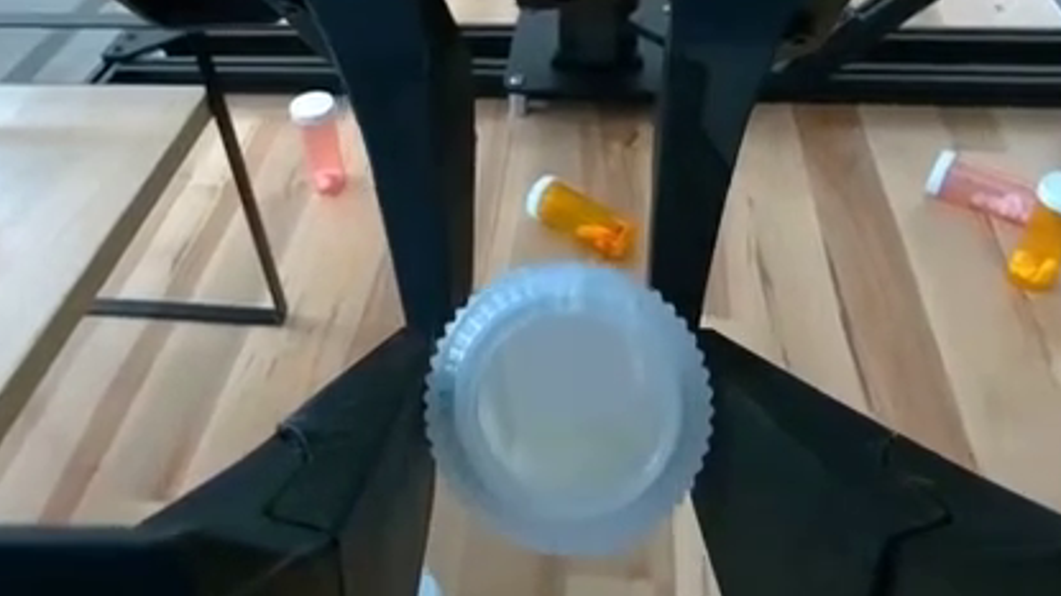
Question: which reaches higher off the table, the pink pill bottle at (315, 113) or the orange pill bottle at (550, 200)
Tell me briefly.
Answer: It's the pink pill bottle.

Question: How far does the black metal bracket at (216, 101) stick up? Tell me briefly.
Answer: It stands 0.147 meters high.

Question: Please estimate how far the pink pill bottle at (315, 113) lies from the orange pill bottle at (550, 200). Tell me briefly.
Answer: Around 0.154 meters, point to point.

